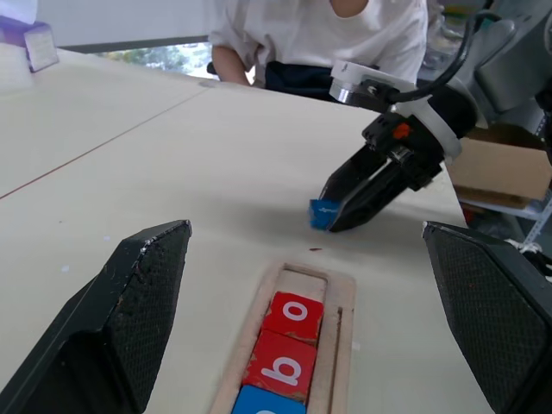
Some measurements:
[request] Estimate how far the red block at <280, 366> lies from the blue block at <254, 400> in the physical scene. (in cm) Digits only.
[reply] 2.3
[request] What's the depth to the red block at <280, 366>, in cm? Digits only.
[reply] 17.7
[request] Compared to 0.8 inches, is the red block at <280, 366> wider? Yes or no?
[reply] yes
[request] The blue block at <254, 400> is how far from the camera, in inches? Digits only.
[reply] 6.3
